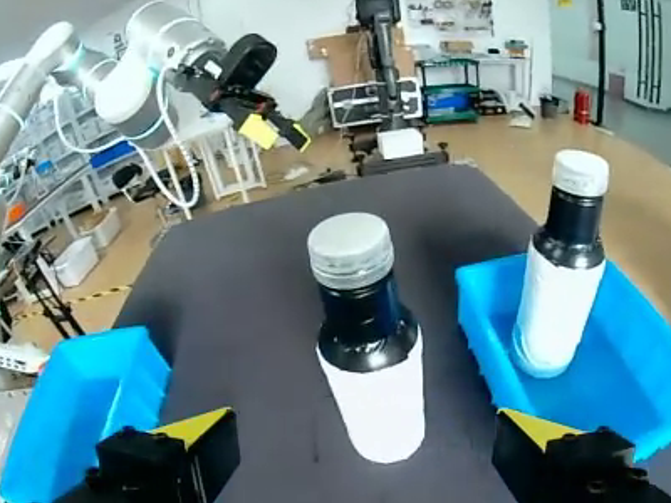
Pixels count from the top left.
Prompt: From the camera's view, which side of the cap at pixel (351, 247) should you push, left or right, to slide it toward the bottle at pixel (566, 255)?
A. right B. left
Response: B. left

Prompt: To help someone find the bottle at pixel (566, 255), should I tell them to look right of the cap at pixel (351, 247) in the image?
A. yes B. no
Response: A. yes

